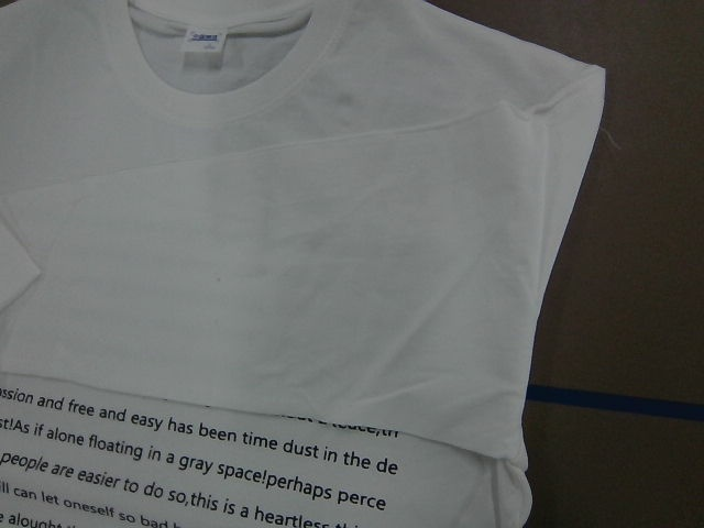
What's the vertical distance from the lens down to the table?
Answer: roughly 33.9 centimeters
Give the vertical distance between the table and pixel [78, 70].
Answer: roughly 0.0 centimeters
